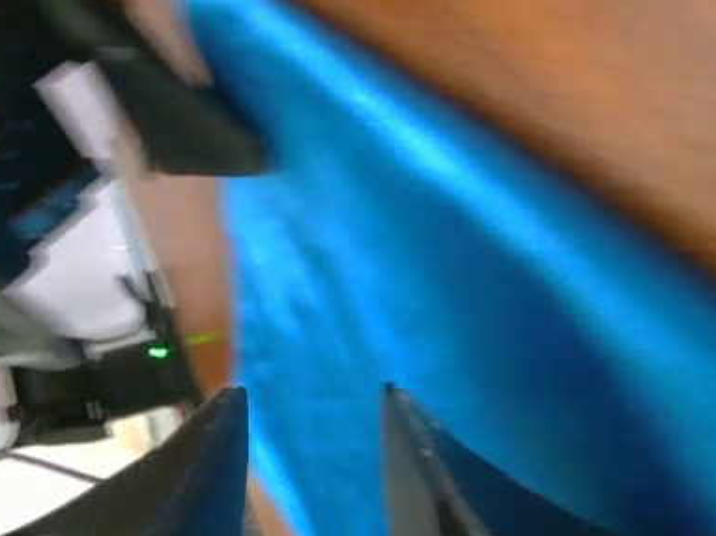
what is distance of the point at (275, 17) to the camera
20.3 cm
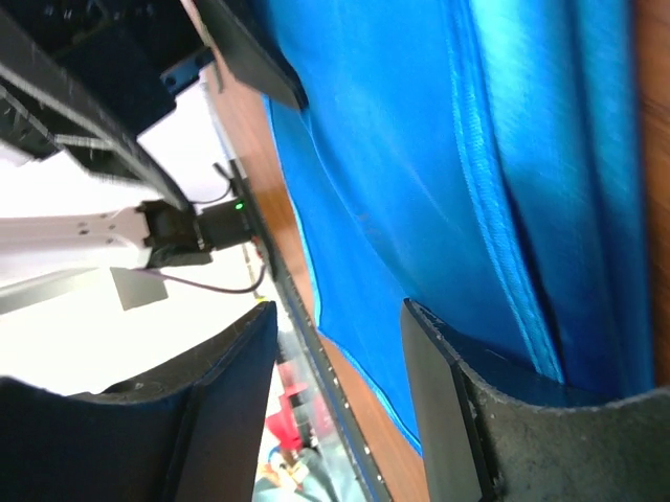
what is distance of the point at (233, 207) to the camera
55.4 cm
